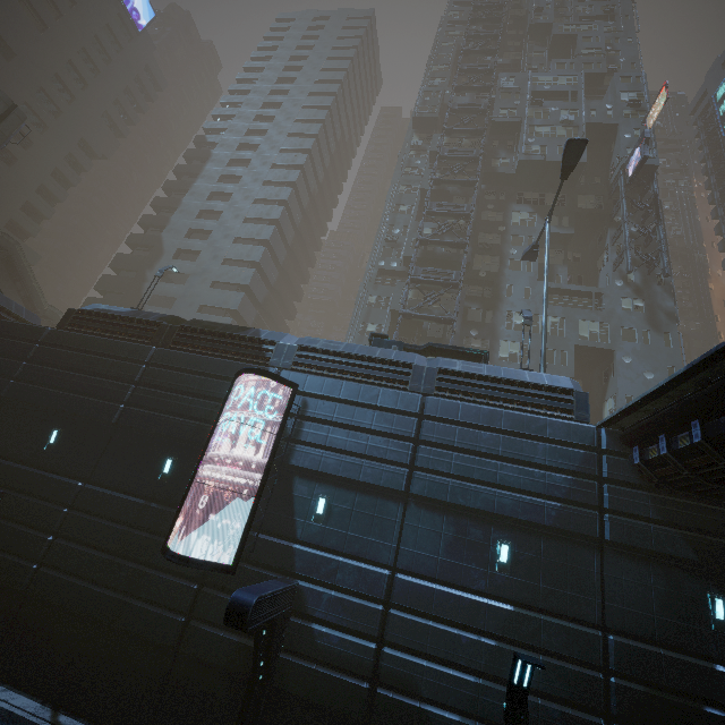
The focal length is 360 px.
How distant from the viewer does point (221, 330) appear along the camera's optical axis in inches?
661

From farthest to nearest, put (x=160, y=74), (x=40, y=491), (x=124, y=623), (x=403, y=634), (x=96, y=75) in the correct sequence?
(x=160, y=74) > (x=96, y=75) > (x=40, y=491) > (x=124, y=623) > (x=403, y=634)

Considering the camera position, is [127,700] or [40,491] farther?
[40,491]

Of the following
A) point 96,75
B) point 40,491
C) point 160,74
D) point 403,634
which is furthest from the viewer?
point 160,74

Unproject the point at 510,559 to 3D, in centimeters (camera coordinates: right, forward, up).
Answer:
(457, 1120, -607)

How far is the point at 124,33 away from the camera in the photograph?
2042 inches

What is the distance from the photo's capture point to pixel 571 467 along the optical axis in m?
12.0

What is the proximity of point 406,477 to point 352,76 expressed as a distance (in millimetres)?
62872

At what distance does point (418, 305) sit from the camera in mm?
29531

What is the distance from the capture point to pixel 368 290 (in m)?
33.9

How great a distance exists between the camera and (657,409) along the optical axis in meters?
10.5

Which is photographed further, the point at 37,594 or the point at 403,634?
the point at 37,594

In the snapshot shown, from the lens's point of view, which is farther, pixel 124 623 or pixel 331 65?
pixel 331 65

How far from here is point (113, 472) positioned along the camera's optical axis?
13992 millimetres

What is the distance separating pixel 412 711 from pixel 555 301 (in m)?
31.1

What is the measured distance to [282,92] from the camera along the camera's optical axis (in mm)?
51625

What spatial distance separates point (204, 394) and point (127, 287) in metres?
30.5

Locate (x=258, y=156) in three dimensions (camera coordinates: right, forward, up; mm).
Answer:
(-12849, 44938, 25488)

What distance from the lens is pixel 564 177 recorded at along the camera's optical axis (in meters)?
18.8

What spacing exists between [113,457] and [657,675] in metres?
18.7

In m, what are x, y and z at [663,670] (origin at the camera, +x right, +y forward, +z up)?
(7.90, 9.52, -8.08)

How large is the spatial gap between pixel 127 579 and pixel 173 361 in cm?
811

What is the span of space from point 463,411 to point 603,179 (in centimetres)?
3718
